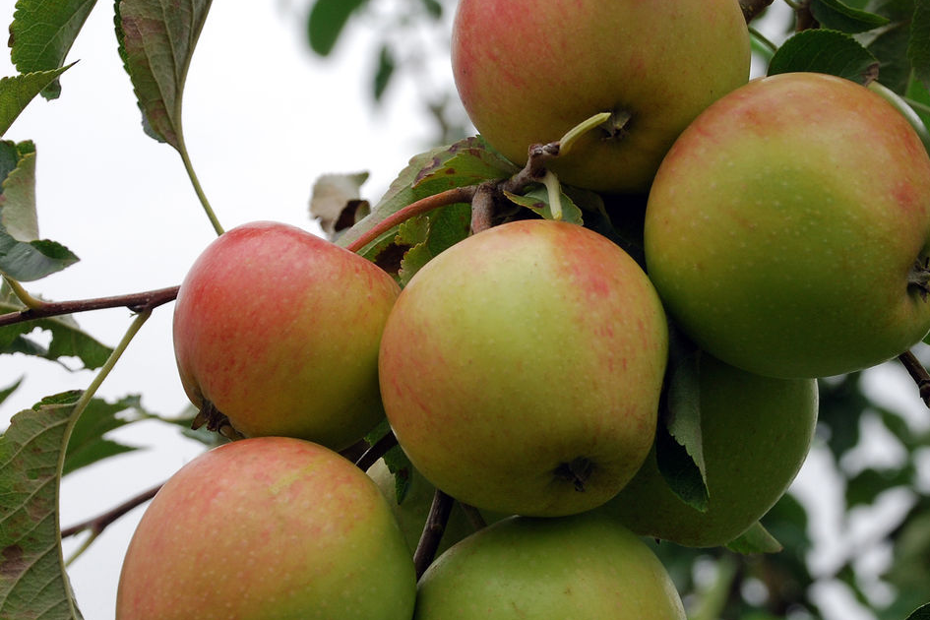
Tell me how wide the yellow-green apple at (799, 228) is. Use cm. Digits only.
7.4
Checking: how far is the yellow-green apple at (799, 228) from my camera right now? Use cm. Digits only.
41.3
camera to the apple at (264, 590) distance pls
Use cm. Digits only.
39.8
